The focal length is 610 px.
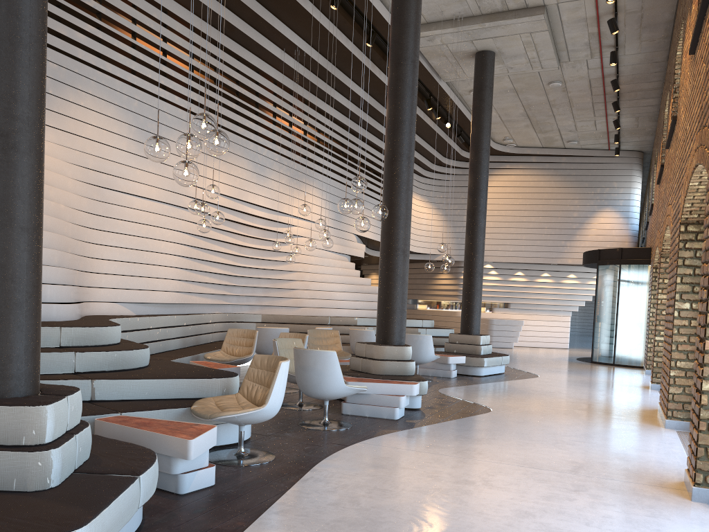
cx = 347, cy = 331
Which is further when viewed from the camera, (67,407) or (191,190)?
(191,190)

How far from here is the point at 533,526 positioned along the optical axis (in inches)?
135

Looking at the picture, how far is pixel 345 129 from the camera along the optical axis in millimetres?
14169

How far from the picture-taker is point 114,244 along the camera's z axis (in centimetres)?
790

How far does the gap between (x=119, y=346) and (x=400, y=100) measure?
176 inches

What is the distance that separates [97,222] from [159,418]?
4.11m

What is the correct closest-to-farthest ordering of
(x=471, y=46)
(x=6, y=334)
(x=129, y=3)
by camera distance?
(x=6, y=334) < (x=129, y=3) < (x=471, y=46)

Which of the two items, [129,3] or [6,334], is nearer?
[6,334]

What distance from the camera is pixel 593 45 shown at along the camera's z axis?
11.3m

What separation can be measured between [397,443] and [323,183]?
29.2 feet

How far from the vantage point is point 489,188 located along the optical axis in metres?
19.1

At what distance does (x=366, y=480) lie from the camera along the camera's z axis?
13.7ft

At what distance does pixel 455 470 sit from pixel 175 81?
285 inches

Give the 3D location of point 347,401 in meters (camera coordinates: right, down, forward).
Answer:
(0.01, 0.75, 6.63)

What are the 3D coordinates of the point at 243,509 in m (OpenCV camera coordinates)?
(-0.60, 1.02, 3.50)

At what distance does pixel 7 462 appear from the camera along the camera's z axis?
2.53 m

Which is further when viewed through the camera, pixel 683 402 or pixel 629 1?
pixel 629 1

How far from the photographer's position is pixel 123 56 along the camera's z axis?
25.8 feet

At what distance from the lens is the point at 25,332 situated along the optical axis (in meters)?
2.80

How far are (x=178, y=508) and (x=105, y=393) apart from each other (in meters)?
1.56

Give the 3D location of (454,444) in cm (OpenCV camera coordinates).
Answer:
(94, 99, 538)

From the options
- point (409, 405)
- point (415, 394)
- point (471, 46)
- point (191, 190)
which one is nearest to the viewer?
point (415, 394)

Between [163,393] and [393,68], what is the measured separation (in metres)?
4.98
